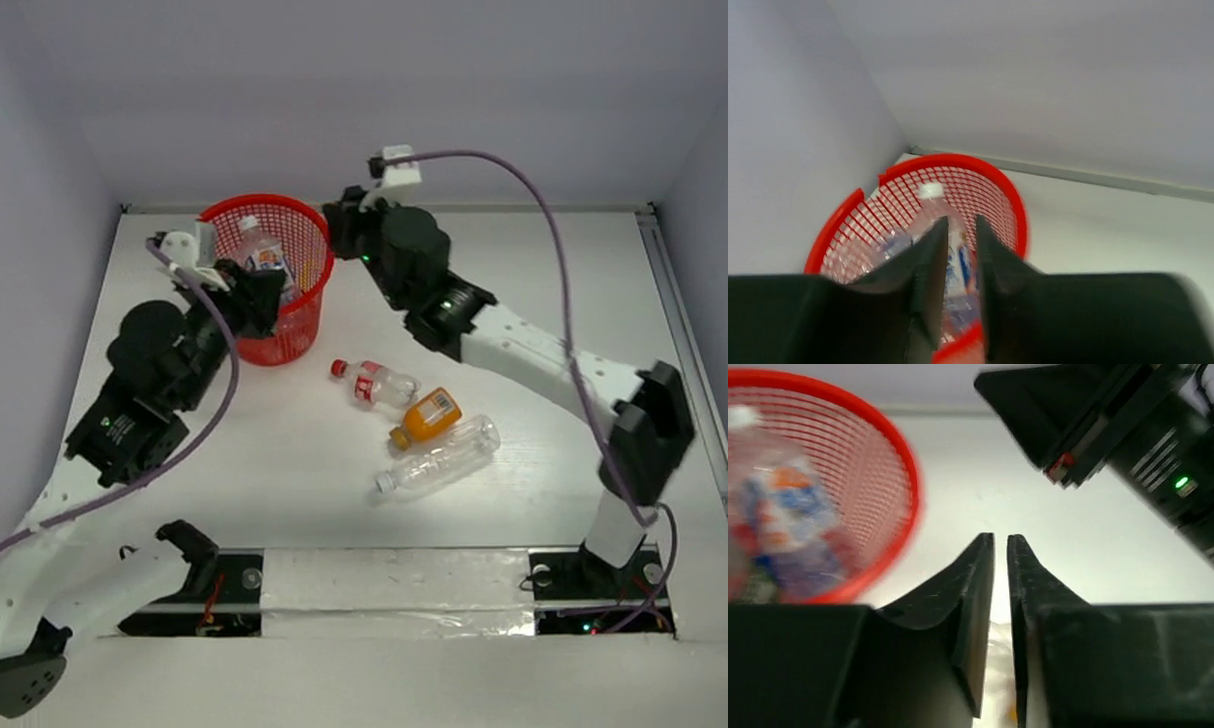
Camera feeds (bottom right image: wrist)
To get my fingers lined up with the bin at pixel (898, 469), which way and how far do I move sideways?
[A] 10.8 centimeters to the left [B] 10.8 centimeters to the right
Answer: A
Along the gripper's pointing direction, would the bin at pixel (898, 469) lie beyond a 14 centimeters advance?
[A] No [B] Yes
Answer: B
